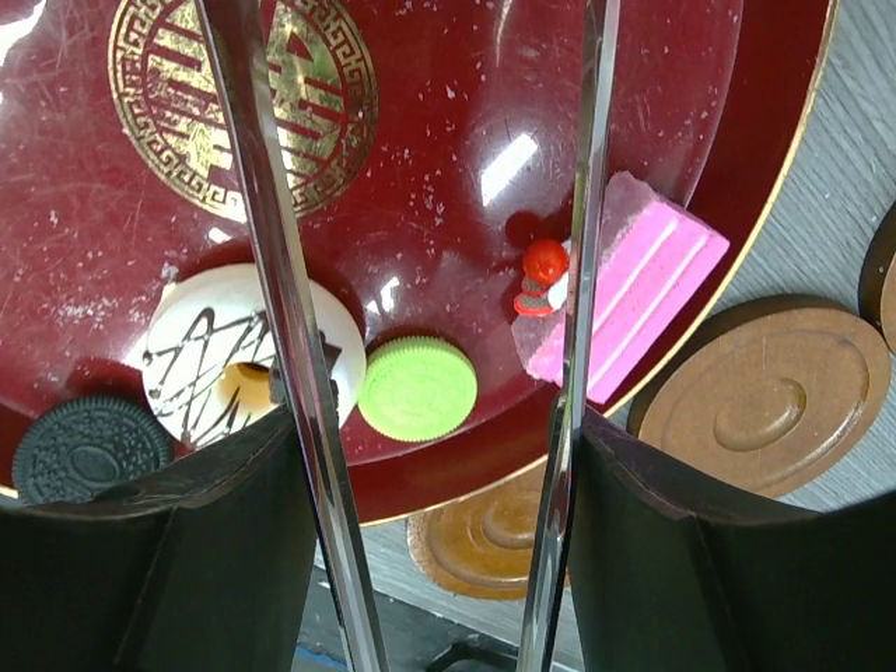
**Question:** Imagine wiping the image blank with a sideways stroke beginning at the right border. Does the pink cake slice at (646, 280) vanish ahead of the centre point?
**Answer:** yes

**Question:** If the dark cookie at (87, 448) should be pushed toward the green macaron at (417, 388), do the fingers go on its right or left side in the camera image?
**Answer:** left

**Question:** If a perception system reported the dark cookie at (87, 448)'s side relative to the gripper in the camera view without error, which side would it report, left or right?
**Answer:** left

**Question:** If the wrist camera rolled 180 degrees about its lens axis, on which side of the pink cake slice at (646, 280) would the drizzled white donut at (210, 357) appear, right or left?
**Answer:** right

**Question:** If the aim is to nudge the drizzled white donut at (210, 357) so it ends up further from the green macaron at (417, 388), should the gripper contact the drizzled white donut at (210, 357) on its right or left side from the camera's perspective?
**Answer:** right

